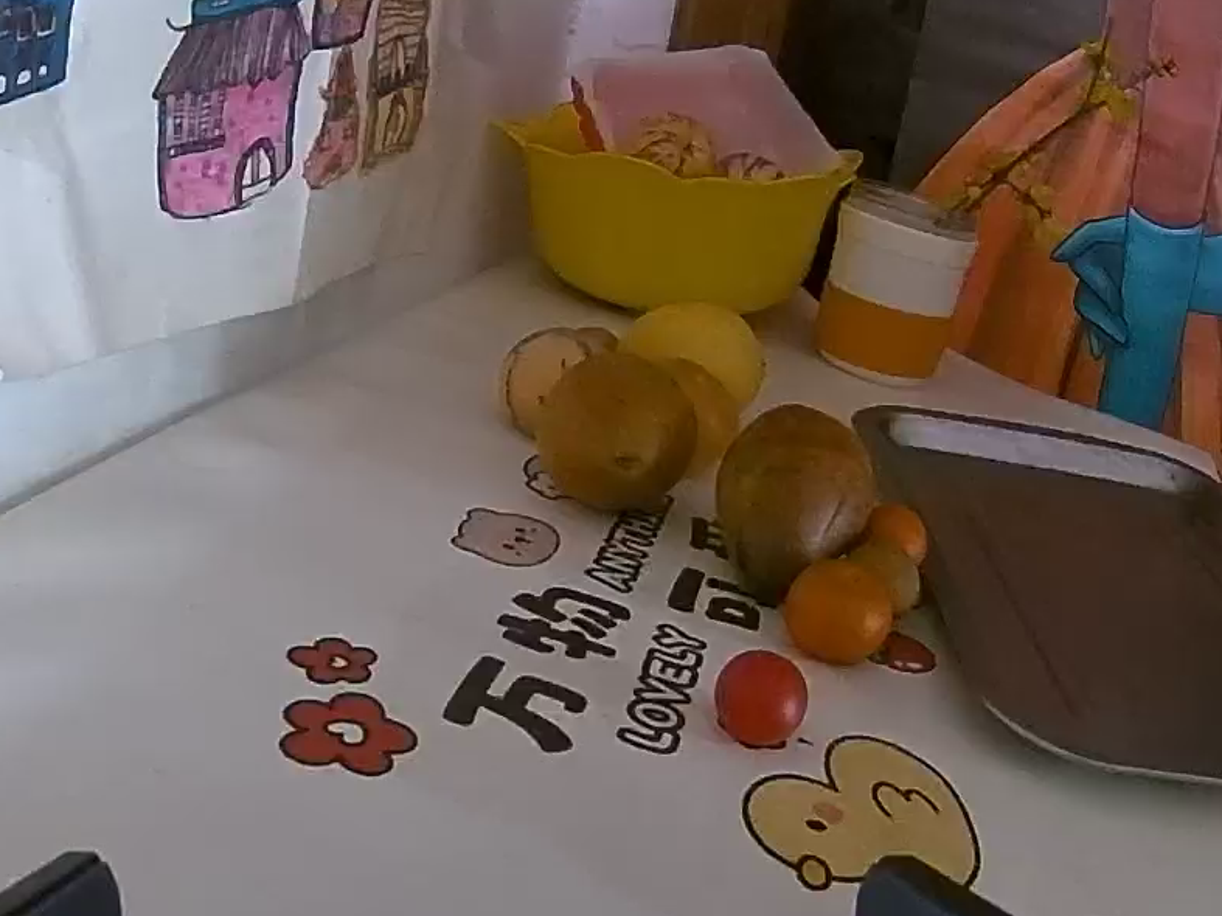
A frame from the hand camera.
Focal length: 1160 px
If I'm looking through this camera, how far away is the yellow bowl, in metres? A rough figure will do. 0.59
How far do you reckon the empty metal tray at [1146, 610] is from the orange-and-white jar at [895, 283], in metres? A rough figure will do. 0.27
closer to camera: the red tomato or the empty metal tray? red tomato
